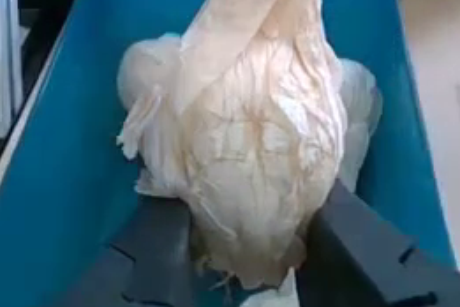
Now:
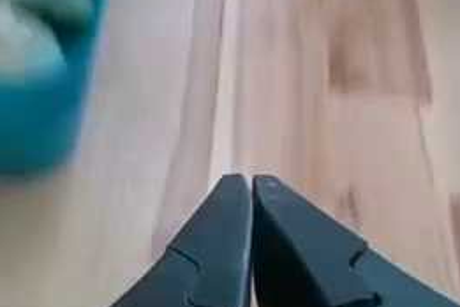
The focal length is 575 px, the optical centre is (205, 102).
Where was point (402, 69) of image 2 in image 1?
out of view
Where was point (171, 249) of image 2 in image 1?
on the gripper
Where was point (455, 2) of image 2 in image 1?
out of view
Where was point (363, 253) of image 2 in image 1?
on the gripper
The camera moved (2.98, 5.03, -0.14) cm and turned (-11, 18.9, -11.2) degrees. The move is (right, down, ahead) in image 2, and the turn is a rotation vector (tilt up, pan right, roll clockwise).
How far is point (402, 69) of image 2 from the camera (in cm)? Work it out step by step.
Same point in image 1: out of view, so can't triangulate
Estimated depth ≈ 23.7 cm
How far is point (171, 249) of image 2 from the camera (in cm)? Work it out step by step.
Same point in image 1: it moves with the camera, so can't triangulate
Estimated depth ≈ 7.3 cm
